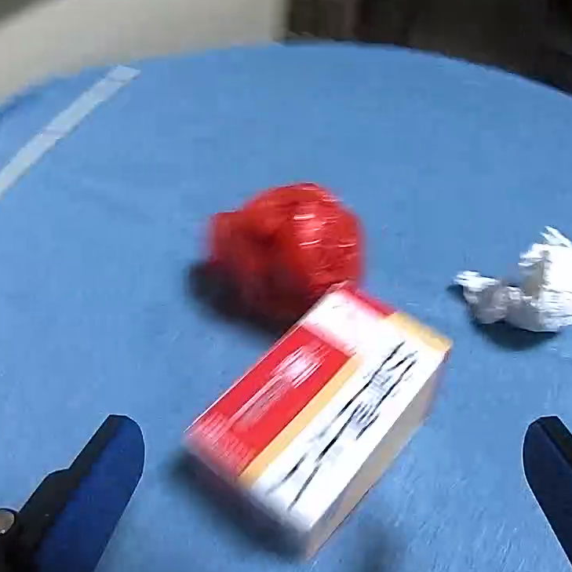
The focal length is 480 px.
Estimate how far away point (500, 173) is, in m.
0.340
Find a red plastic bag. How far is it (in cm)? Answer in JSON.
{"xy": [293, 242], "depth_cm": 18.5}
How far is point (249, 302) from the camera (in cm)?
20.7
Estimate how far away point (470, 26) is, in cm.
169.9
